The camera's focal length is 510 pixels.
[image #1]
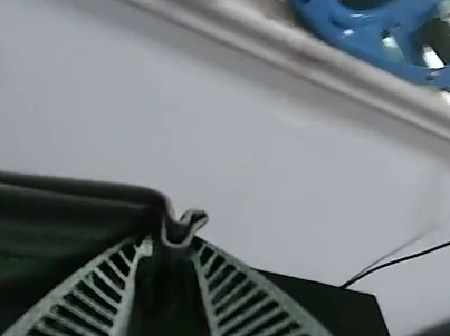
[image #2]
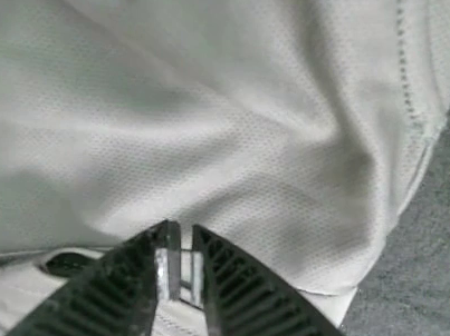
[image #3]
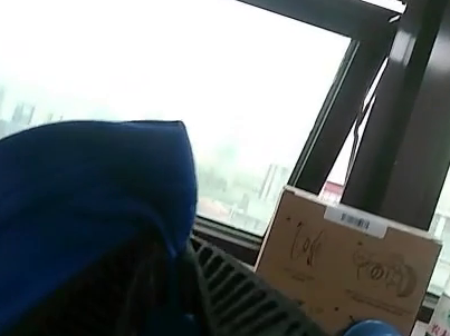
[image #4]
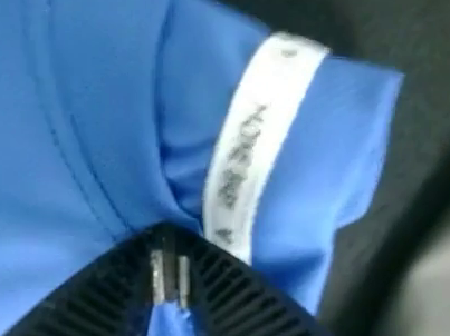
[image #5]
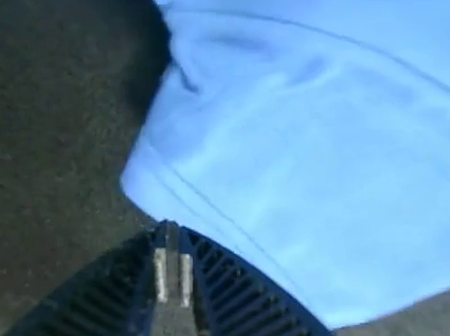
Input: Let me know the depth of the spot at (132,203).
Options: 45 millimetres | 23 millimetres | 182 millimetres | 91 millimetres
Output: 182 millimetres
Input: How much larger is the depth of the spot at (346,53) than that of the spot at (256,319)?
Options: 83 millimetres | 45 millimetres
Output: 45 millimetres
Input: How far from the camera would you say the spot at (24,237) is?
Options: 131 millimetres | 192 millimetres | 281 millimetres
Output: 192 millimetres
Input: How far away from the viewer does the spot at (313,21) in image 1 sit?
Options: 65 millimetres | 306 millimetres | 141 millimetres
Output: 306 millimetres
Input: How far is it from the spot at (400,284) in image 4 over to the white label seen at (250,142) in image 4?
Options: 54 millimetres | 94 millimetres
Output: 54 millimetres
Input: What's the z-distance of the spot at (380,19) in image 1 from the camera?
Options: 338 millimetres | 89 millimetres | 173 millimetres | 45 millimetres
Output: 338 millimetres
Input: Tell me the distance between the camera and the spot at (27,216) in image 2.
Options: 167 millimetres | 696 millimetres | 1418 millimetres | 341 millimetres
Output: 167 millimetres
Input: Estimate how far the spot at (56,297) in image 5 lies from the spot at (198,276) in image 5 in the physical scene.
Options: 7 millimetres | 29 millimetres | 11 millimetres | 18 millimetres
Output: 29 millimetres
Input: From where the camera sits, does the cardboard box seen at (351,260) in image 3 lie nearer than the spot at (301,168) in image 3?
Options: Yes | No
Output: Yes
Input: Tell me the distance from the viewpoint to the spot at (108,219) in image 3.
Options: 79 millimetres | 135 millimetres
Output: 135 millimetres
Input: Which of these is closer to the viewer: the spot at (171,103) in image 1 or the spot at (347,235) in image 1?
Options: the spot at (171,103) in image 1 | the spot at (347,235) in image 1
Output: the spot at (171,103) in image 1
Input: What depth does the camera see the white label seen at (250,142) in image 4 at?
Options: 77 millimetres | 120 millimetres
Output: 120 millimetres
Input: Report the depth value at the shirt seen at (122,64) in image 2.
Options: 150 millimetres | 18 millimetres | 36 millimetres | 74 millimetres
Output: 150 millimetres
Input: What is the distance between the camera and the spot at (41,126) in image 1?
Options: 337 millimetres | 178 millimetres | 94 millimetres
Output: 337 millimetres
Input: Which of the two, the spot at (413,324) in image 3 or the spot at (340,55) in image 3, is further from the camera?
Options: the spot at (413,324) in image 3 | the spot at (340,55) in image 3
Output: the spot at (340,55) in image 3
